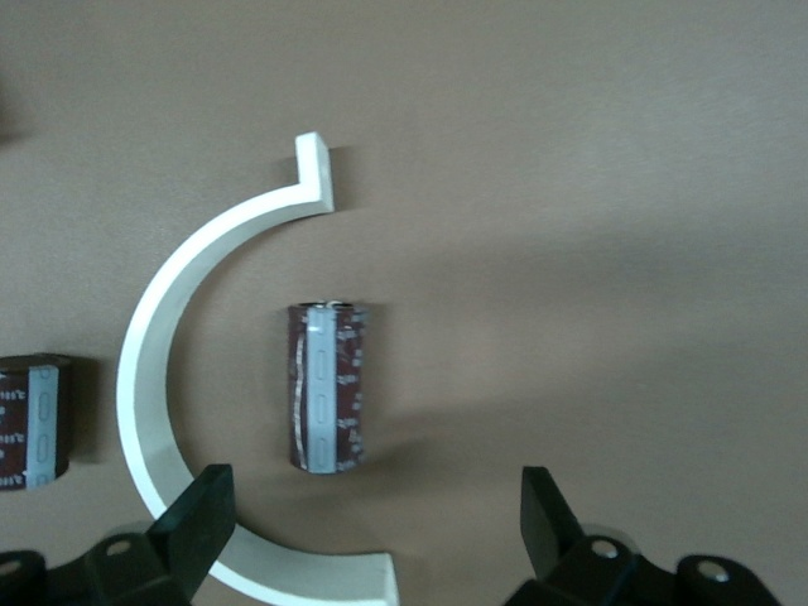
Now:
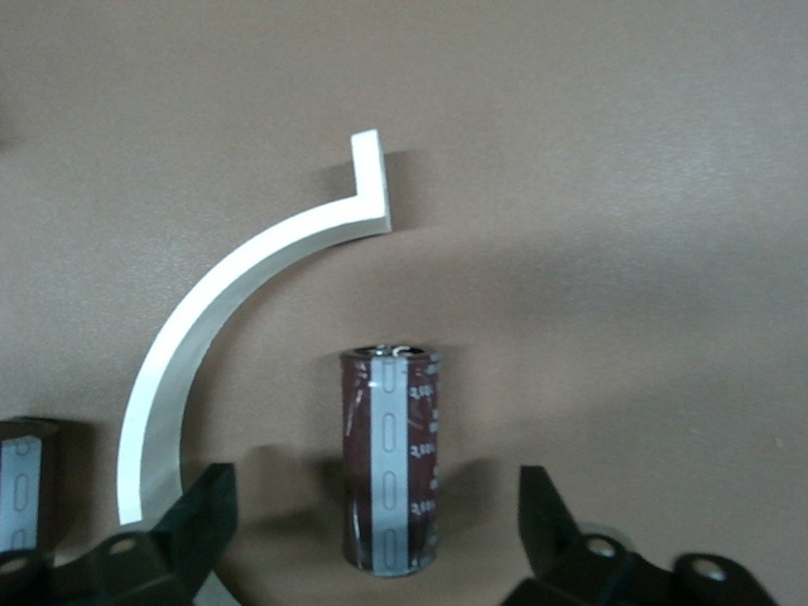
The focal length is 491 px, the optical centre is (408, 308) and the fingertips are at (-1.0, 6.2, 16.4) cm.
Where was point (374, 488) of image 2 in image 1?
[309, 406]
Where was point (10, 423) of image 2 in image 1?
[33, 357]
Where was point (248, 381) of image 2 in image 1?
[219, 329]
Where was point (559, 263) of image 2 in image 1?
[469, 240]
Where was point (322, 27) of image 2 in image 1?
[280, 43]
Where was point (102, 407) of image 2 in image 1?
[104, 346]
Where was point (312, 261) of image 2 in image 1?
[271, 234]
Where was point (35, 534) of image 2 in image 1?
[55, 441]
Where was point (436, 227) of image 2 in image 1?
[369, 209]
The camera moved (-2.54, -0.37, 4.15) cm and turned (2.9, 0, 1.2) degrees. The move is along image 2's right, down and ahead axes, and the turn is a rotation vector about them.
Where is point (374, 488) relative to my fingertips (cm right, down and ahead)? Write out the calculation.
In image 1: (309, 406)
Lens distortion: small
Without the rotation = (309, 406) rotated by (-2.9, 0, -1.2) degrees = (310, 434)
Parallax in x = 310 - 374 = -64 px
Pixels from centre = 310 - 408 = -98 px
Depth = (focal length * move right - pixels from centre * move ahead) / parallax = (491 * (-2.54) - (-98) * 4.15) / (-64) = (-1247.14 - (-406.7)) / (-64) = -840.44 / (-64) = 13.1 cm
Right of the camera = (x - centre x) * depth / focal length = (374 - 408) * 13.1 / 491 = -0.9 cm
Down from the camera = (y - centre y) * depth / focal length = (488 - 308) * 13.1 / 491 = 4.8 cm
Offset = (right, down, depth) - fingertips = (-0.9, 4.8, 13.1) - (-1.0, 6.2, 16.4) = (0.1, -1.4, -3.3) cm
Would closing now pinch that exact spot? maybe
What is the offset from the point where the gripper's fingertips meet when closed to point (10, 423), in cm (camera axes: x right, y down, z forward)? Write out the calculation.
In image 1: (33, 357)
Lens distortion: small
Without the rotation = (33, 357) rotated by (-2.9, 0, -1.2) degrees = (32, 390)
Parallax in y = 390 - 423 = -33 px
Pixels from centre = 390 - 308 = 82 px
Depth = (focal length * move down - pixels from centre * move ahead) / parallax = (491 * (-0.37) - 82 * 4.15) / (-33) = (-181.67 - 340.3) / (-33) = -521.97 / (-33) = 15.8 cm
Right of the camera = (x - centre x) * depth / focal length = (10 - 408) * 15.8 / 491 = -12.8 cm
Down from the camera = (y - centre y) * depth / focal length = (423 - 308) * 15.8 / 491 = 3.7 cm
Offset = (right, down, depth) - fingertips = (-12.8, 3.7, 15.8) - (-1.0, 6.2, 16.4) = (-11.8, -2.5, -0.6) cm
Would closing now pinch that exact spot? no
